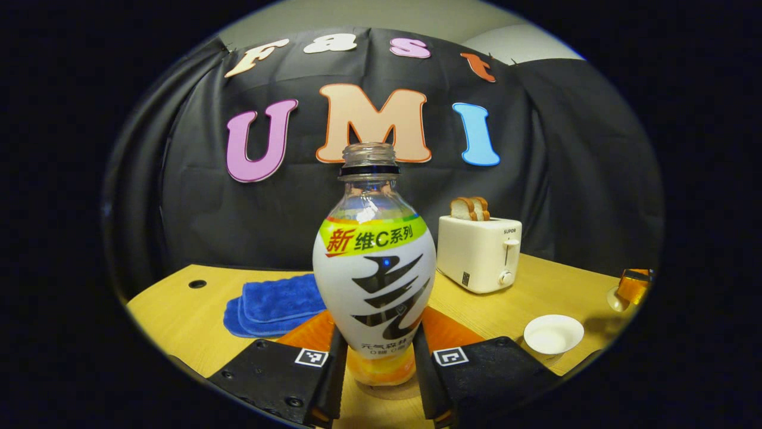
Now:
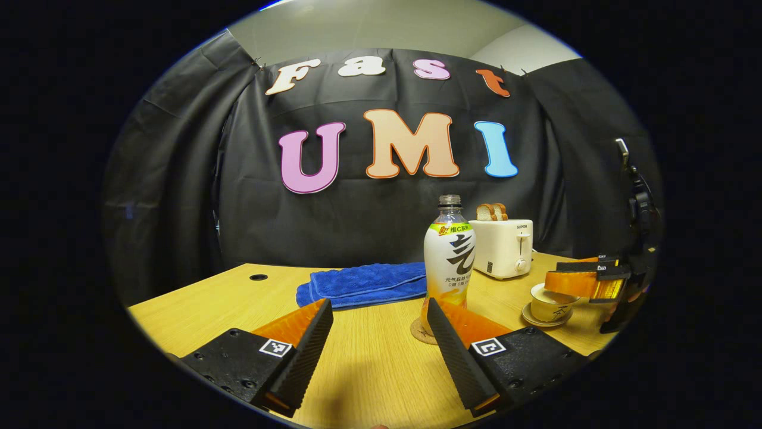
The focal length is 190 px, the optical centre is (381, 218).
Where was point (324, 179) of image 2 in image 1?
[269, 164]
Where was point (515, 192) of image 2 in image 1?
[495, 184]
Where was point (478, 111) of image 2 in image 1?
[458, 92]
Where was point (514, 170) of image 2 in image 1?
[496, 159]
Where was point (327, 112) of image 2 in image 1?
[281, 90]
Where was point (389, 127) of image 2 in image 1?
[348, 103]
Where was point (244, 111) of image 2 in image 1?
[198, 96]
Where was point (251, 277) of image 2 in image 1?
[190, 284]
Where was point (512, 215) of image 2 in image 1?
[492, 211]
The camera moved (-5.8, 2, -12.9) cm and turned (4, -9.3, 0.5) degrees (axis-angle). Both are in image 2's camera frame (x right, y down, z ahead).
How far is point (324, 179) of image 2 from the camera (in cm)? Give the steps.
In image 1: (269, 164)
Lens distortion: too large to triangulate
Depth by eye ≈ 78.7 cm
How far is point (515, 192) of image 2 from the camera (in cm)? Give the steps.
In image 1: (495, 184)
Lens distortion: too large to triangulate
Depth by eye ≈ 72.4 cm
